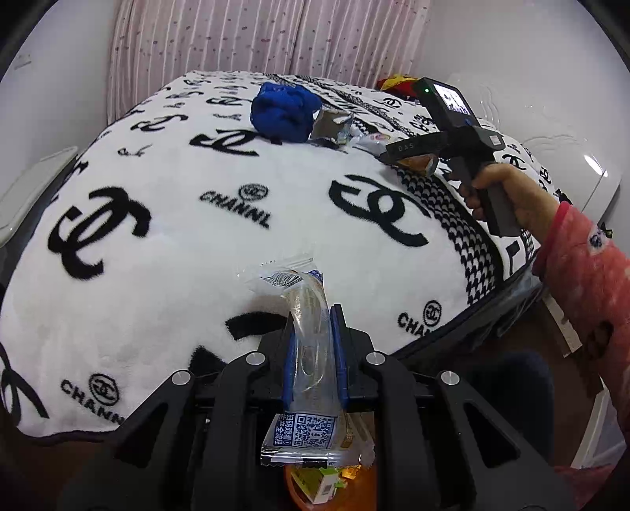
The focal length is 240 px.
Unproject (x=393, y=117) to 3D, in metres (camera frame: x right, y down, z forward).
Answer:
(0.269, -0.487, 0.726)

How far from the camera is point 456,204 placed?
308 mm

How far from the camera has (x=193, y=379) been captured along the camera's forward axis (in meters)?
0.06

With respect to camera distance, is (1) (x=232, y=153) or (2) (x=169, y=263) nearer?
(2) (x=169, y=263)

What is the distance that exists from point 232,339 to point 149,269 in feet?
0.24

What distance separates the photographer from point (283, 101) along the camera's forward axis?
26.1 cm

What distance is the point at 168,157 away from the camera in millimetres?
221

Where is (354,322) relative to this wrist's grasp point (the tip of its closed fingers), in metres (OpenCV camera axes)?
(0.027, 0.014, 0.038)

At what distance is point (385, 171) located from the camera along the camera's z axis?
30.7 centimetres

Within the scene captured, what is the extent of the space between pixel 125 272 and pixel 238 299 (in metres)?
0.09

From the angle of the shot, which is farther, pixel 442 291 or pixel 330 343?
pixel 442 291

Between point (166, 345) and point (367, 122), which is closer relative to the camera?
point (166, 345)

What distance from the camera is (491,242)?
0.894ft

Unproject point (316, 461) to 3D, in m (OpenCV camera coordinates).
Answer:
(0.000, 0.072, 0.062)

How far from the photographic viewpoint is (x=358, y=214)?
0.21m

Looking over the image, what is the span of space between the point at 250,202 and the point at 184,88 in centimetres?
74.4

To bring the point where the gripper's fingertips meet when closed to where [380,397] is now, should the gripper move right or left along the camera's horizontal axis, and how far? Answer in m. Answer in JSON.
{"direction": "right", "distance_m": 0.019}

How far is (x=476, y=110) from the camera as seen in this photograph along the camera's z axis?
1.41 metres

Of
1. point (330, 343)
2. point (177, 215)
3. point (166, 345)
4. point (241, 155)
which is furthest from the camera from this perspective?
point (241, 155)

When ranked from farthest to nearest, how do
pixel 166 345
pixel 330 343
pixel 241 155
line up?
pixel 241 155, pixel 166 345, pixel 330 343

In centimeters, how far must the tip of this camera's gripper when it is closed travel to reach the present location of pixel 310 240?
6.8

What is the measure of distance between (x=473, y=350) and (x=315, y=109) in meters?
0.60

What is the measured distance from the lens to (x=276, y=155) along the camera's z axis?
0.854ft

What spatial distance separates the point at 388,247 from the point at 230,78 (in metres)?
1.13

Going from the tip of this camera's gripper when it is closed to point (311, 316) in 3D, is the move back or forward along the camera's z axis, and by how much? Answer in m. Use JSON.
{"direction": "back", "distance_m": 0.023}

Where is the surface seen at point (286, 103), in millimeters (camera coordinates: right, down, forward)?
(-39, -192, 262)

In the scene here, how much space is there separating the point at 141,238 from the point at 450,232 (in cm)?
30.5
